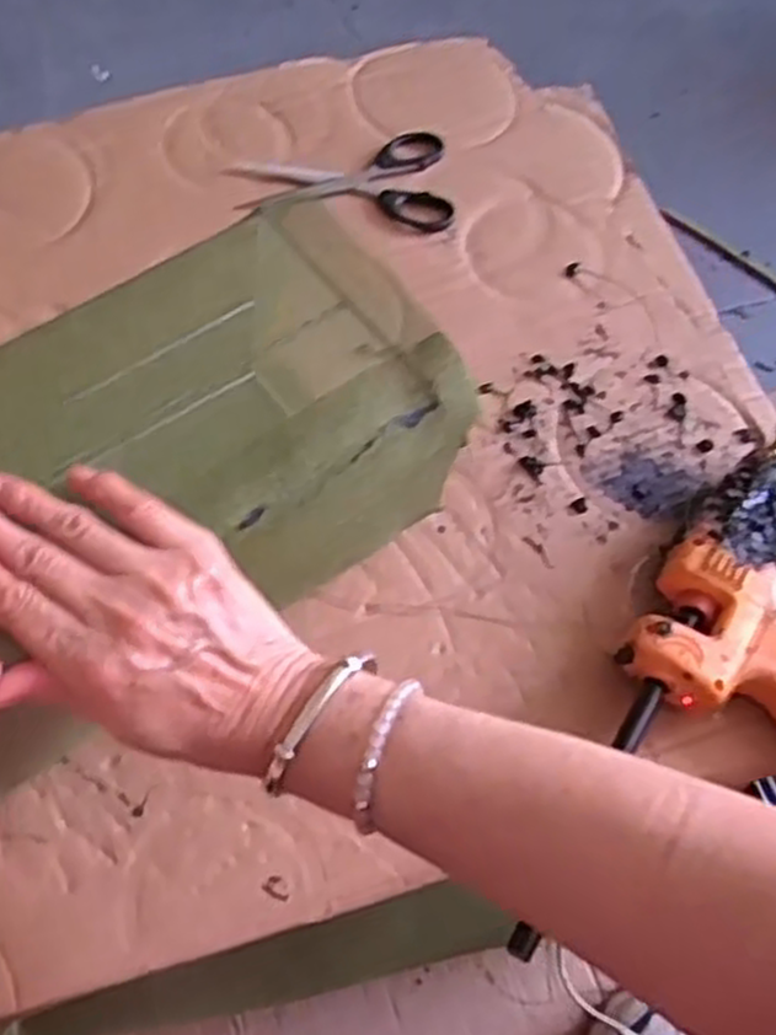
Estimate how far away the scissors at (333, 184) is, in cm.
66.0
